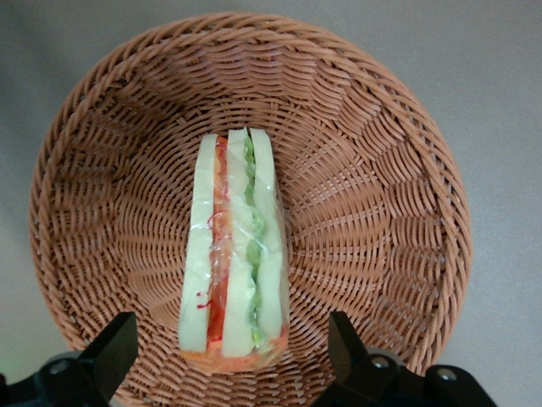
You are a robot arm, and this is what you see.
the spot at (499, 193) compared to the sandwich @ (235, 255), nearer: sandwich @ (235, 255)
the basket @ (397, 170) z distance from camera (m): 0.206
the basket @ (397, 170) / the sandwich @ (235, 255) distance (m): 0.117
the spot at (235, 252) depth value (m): 0.161
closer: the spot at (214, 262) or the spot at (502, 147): spot at (214, 262)
